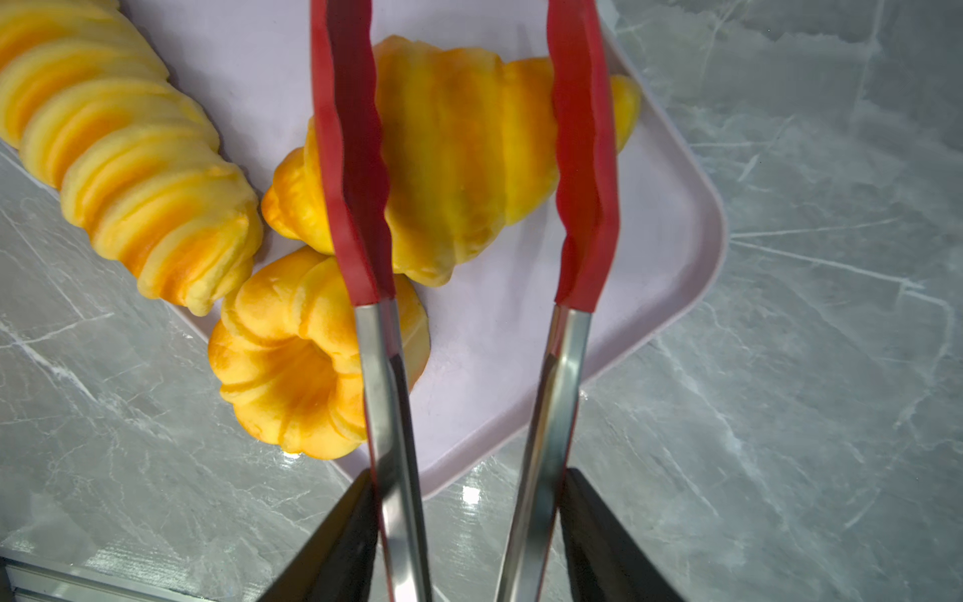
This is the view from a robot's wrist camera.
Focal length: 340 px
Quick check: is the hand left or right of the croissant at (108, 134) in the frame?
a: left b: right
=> b
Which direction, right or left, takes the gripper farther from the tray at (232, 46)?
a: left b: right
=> b
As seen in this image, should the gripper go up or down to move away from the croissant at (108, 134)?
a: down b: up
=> a
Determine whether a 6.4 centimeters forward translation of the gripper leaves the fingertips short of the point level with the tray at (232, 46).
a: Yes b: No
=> a
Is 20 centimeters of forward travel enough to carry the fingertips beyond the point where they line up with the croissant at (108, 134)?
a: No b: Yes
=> b
